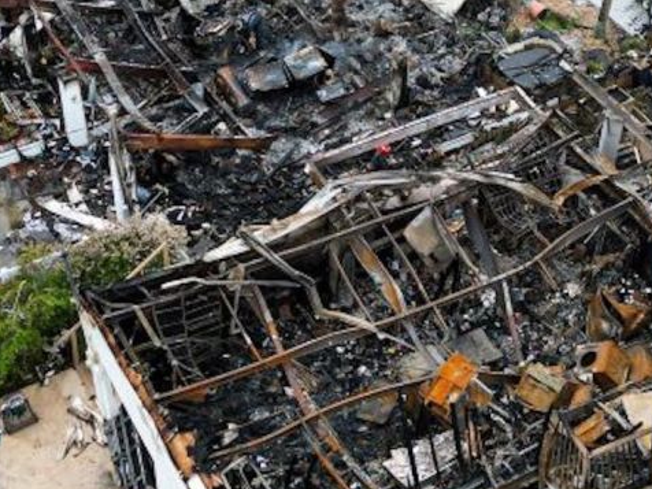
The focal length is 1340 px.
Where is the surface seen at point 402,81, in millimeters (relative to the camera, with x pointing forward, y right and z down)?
(27357, 1553, -3345)

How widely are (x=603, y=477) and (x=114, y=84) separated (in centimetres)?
1352

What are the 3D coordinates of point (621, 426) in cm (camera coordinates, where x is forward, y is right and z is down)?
(1917, 427, 265)

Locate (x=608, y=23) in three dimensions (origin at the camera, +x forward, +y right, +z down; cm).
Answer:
(3084, 664, -520)

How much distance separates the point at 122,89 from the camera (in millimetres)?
27262

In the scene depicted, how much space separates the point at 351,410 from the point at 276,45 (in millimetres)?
10603

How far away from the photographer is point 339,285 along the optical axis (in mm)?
22810

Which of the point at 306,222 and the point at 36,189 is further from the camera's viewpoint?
the point at 36,189

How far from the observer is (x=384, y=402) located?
2133 centimetres

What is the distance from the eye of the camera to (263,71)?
2808 centimetres

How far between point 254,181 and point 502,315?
615 cm

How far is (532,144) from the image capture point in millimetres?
24369

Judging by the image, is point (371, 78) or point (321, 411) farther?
point (371, 78)

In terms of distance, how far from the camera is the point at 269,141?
26.7 meters

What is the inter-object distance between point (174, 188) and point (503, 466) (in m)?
10.1

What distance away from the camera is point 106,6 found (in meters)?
29.5

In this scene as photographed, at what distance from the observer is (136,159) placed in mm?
26396

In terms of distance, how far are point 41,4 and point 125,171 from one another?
5.45 metres

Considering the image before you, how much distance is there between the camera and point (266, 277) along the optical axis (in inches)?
871

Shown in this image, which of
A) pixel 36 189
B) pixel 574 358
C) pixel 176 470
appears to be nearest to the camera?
pixel 176 470

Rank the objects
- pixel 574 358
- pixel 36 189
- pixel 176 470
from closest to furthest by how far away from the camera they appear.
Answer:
pixel 176 470
pixel 574 358
pixel 36 189

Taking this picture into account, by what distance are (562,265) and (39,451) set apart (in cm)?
932

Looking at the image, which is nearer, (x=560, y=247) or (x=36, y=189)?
(x=560, y=247)
